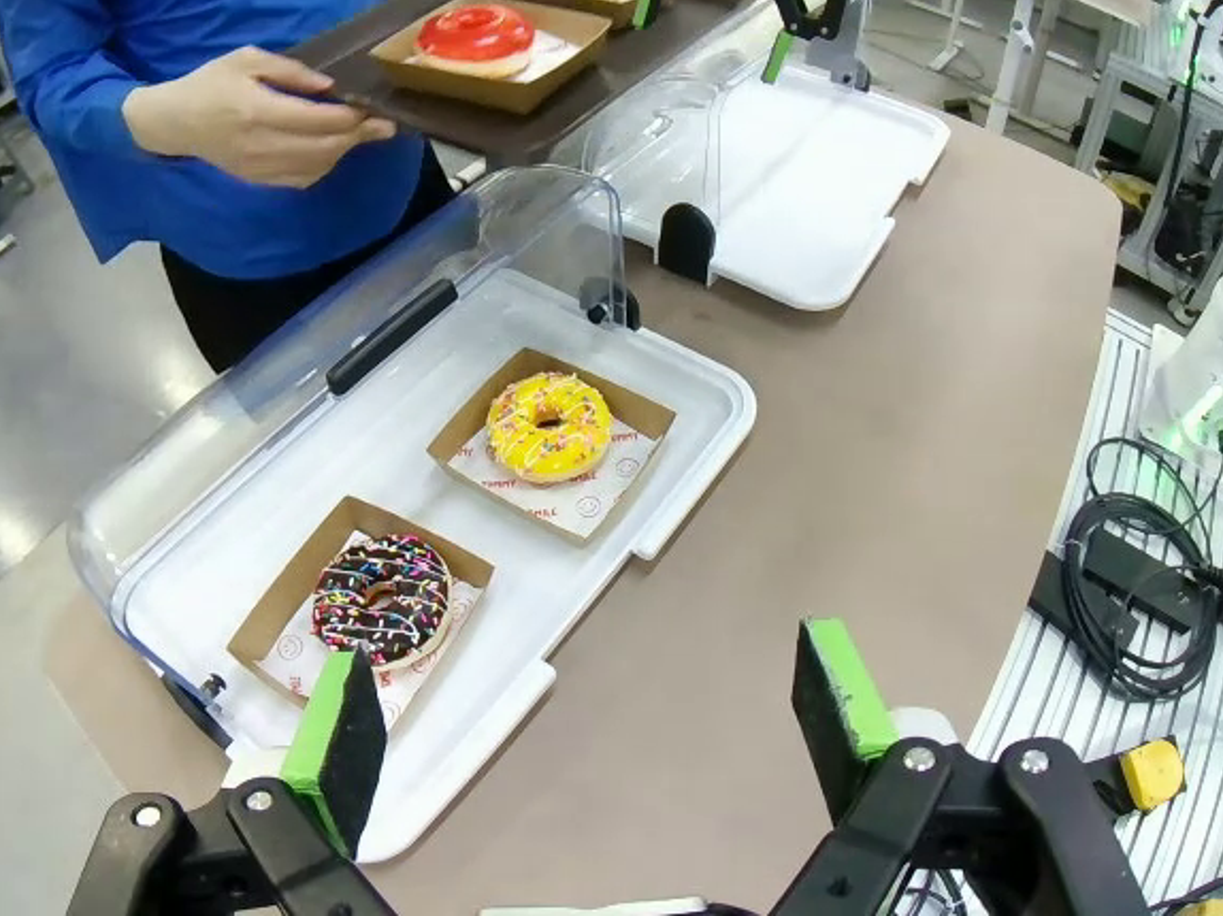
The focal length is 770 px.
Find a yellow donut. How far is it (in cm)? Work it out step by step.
Location: (550, 420)
Endpoints: (488, 428), (610, 428)
Apparent span = 610 - 488 = 122 px
Physical span ≈ 9.0 cm
Depth = focal length * physical span / apparent span = 770 * 9.0 / 122 = 56.8 cm
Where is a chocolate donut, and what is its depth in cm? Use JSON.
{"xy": [380, 606], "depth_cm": 47.2}
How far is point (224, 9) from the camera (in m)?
0.559
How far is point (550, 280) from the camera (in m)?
0.655
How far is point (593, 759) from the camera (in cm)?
44.7
